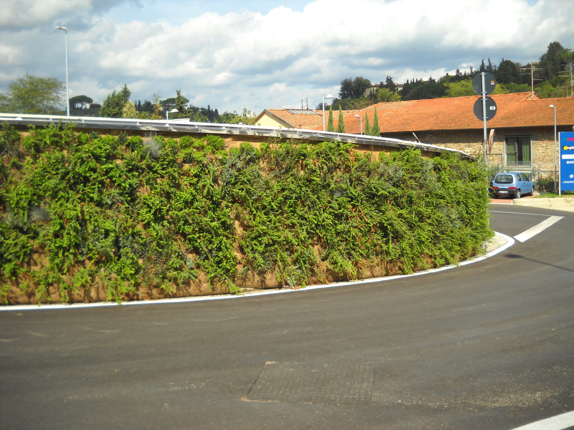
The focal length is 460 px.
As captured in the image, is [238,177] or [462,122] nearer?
[238,177]

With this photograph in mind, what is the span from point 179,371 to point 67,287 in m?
3.61

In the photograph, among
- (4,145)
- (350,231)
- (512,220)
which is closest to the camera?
(4,145)

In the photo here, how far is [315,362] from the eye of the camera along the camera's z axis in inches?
209

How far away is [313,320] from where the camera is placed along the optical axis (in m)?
6.82

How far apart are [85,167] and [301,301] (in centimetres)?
428

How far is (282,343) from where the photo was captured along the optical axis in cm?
589

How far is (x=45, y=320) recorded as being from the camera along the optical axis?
22.2 feet

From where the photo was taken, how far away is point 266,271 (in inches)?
348

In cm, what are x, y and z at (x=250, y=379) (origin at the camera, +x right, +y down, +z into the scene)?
(-39, 174, 489)

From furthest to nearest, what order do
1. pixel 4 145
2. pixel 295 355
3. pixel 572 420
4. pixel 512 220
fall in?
pixel 512 220, pixel 4 145, pixel 295 355, pixel 572 420

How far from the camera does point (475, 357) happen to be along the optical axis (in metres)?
5.41

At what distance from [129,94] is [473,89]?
21.5 metres

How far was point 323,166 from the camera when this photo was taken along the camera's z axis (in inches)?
370

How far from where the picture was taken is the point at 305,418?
4125mm

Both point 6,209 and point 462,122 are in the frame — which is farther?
point 462,122

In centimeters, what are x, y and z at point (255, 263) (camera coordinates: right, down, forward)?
(-59, 91, 865)

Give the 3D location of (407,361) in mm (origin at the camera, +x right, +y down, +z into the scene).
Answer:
(1389, 1693, 5316)

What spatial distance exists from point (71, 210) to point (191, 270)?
7.32 ft

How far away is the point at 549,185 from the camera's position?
109 feet

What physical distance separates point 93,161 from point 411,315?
5.76 m

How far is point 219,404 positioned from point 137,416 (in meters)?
0.74

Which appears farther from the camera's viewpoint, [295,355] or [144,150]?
[144,150]
